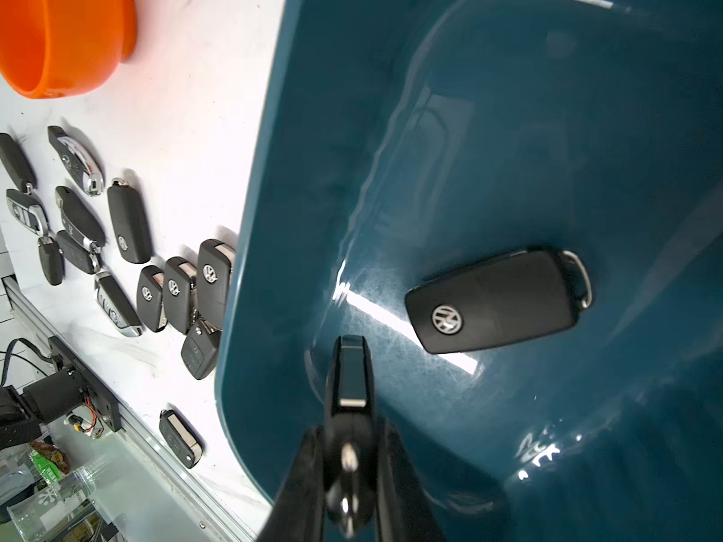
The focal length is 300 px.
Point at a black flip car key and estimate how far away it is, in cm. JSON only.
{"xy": [505, 300], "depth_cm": 11.8}
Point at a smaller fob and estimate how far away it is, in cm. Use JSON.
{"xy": [126, 204], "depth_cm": 25.6}
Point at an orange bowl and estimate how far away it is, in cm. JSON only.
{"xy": [57, 44], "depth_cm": 16.2}
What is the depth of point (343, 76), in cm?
10.4
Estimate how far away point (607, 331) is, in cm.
11.8
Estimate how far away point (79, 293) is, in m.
0.410
